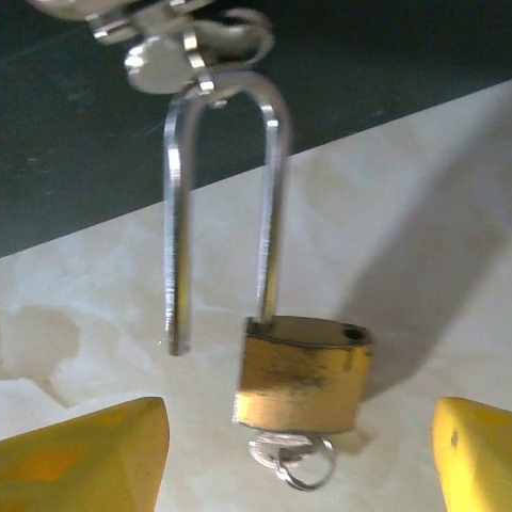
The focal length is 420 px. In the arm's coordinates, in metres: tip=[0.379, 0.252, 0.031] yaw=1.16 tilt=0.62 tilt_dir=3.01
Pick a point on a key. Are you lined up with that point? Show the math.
Key: at (268, 448)
Going straight down, the gripper lands at: (303, 416)
Gap right in the image: about -0.013 m
Gap up in the image: about -0.012 m
Image right, in the arm's axes = (cos(yaw), sin(yaw)) = (cos(1.16), sin(1.16)) = (0.399, 0.917)
Image up, in the arm's axes = (-sin(yaw), cos(yaw)) = (-0.917, 0.399)
Move = gap right * image right + gap up * image up = -0.013 * (0.399, 0.917) + (-0.012) * (-0.917, 0.399) = (0.006, -0.017) m
Goal = tip + move = (0.379, 0.252) + (0.006, -0.017) = (0.385, 0.235) m
Length of the move = sqrt(0.006^2 + (-0.017)^2) = 0.018 m
Lined up (within 0.02 m)? 0.018 < 0.02, so yes
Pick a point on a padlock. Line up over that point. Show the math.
Padlock: at (303, 373)
Going straight down, the gripper lands at: (303, 416)
Gap right in the image: about 0.001 m
Gap up in the image: about 0.010 m
Image right, in the arm's axes = (cos(yaw), sin(yaw)) = (cos(1.16), sin(1.16)) = (0.399, 0.917)
Image up, in the arm's axes = (-sin(yaw), cos(yaw)) = (-0.917, 0.399)
Move = gap right * image right + gap up * image up = 0.001 * (0.399, 0.917) + 0.010 * (-0.917, 0.399) = (-0.009, 0.005) m
Goal = tip + move = (0.379, 0.252) + (-0.009, 0.005) = (0.370, 0.257) m
Length of the move = sqrt((-0.009)^2 + 0.005^2) = 0.010 m
Lined up before moving (within 0.02 m)? 0.010 < 0.02, so yes
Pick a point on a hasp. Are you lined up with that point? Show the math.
Hasp: at (186, 48)
Going straight down, the gripper lands at: (303, 416)
Gap right in the image: about -0.008 m
Gap up in the image: about 0.062 m
Image right, in the arm's axes = (cos(yaw), sin(yaw)) = (cos(1.16), sin(1.16)) = (0.399, 0.917)
Image up, in the arm's axes = (-sin(yaw), cos(yaw)) = (-0.917, 0.399)
Move = gap right * image right + gap up * image up = -0.008 * (0.399, 0.917) + 0.062 * (-0.917, 0.399) = (-0.060, 0.017) m
Goal = tip + move = (0.379, 0.252) + (-0.060, 0.017) = (0.319, 0.269) m
Length of the move = sqrt((-0.060)^2 + 0.017^2) = 0.062 m
Lined up (within 0.02 m)? 0.062 >= 0.02, so no
